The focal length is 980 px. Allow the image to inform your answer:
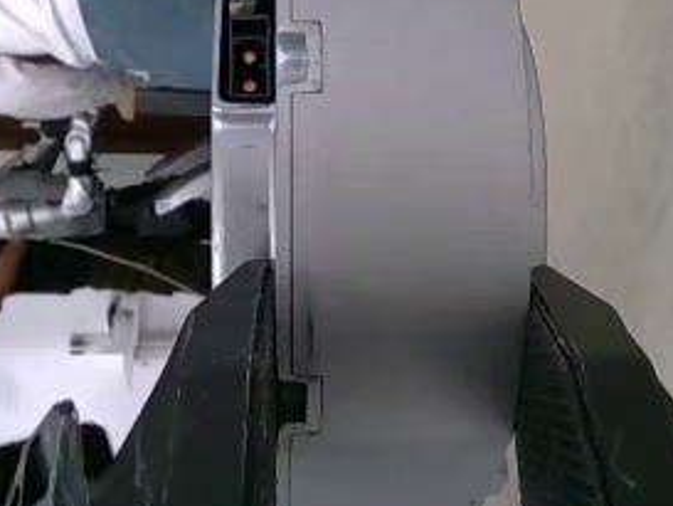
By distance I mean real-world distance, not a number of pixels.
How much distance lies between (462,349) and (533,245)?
0.012 m

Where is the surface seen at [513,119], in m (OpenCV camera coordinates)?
(0.017, -0.013, 0.093)

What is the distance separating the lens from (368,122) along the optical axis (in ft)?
0.302

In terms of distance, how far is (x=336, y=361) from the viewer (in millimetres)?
93

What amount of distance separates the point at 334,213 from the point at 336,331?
0.036 ft

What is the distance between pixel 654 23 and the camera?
0.230m

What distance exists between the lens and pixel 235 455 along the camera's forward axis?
0.237 feet

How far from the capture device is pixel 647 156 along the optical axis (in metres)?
0.234

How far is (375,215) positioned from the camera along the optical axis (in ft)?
0.301

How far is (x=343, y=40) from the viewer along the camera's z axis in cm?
9.4

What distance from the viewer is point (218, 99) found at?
0.347 ft

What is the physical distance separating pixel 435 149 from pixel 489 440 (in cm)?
2.9

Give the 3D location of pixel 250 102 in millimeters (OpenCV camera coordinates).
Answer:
(-9, -16, 104)

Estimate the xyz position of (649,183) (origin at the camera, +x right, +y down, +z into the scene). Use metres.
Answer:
(0.074, -0.017, 0.234)

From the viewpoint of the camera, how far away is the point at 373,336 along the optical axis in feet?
0.306
